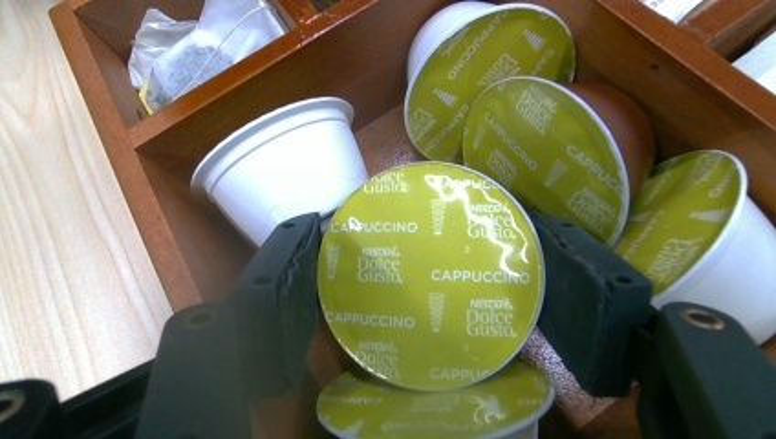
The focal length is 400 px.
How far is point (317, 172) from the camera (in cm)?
10.5
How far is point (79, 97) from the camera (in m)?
0.181
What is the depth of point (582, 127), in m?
0.089
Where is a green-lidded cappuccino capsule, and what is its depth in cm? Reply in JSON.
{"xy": [432, 262], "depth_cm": 8.2}
